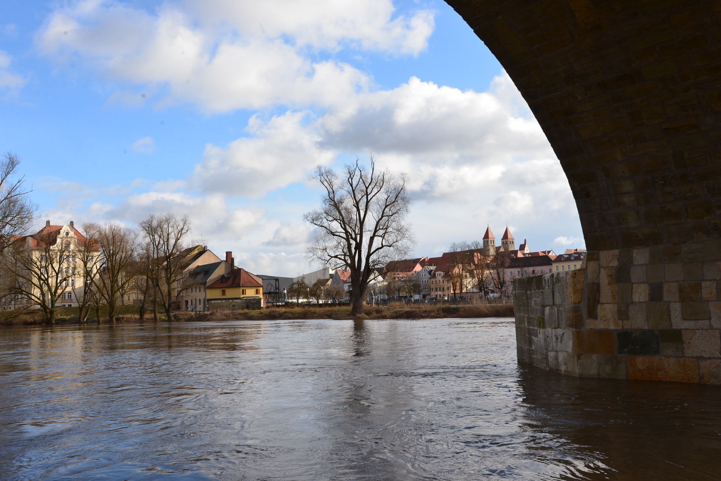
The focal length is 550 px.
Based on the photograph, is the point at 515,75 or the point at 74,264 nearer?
the point at 515,75

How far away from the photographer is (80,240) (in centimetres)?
6438

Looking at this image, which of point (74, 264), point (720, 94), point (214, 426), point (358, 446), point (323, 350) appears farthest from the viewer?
point (74, 264)

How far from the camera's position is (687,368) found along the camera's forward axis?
6.66 meters

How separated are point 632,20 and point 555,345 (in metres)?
4.30

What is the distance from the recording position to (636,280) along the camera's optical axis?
7.04m

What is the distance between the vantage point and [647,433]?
14.3 ft

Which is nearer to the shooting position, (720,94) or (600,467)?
(600,467)

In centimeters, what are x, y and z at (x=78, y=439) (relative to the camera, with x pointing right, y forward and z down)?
(-226, 445, 160)

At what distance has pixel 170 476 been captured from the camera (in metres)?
3.39

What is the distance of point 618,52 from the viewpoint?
20.6ft

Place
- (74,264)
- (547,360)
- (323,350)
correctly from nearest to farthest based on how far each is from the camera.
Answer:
(547,360) → (323,350) → (74,264)

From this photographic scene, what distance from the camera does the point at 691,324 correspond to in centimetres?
665

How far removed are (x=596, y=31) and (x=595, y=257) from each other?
287cm

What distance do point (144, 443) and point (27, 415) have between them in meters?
2.15

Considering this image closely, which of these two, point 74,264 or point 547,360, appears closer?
point 547,360

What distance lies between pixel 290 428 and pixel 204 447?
834 mm

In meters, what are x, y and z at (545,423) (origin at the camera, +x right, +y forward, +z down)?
(1.60, 4.79, 1.58)

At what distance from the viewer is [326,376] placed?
835cm

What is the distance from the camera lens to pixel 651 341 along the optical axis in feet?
22.7

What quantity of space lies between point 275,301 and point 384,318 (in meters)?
36.4

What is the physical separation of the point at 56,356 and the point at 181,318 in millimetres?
37217

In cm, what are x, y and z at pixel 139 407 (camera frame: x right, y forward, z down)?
(-237, 595, 179)
